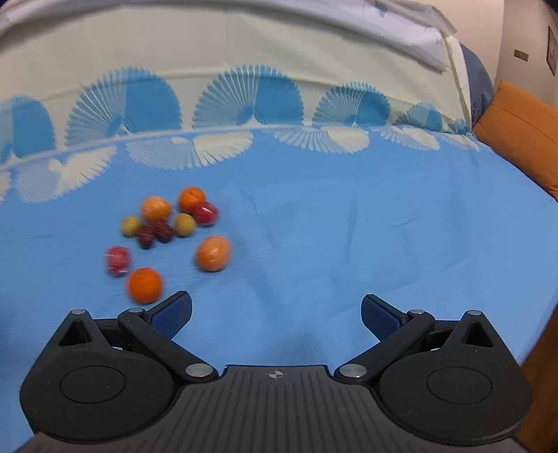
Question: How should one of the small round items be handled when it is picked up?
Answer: Grip gently, without squeezing.

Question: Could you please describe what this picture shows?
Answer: The picture shows a group of small round orange, red and greenish fruit-like items on a blue patterned cloth, with two black gripper fingers in the foreground.

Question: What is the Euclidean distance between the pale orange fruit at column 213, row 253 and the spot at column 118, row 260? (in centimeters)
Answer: 10.9cm

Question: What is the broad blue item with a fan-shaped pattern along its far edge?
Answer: It is a cloth covering the surface.

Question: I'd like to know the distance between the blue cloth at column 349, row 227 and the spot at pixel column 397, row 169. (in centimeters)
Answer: 25.3cm

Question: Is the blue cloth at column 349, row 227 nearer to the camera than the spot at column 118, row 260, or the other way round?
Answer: the spot at column 118, row 260

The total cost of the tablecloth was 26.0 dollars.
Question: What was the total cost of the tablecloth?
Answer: The total cost of the tablecloth was 26.0 dollars.

